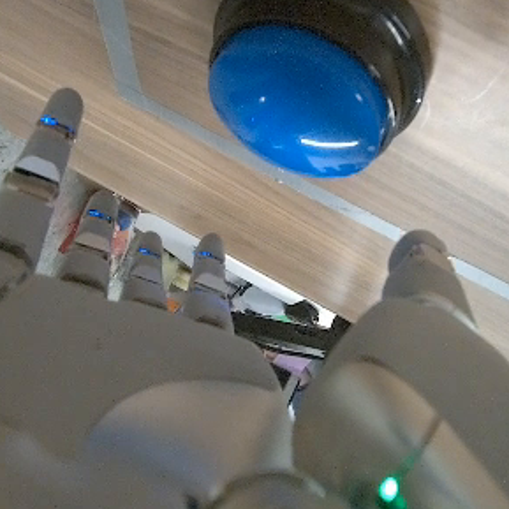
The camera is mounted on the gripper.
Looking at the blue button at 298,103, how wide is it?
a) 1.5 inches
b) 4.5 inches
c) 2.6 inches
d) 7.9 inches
c)
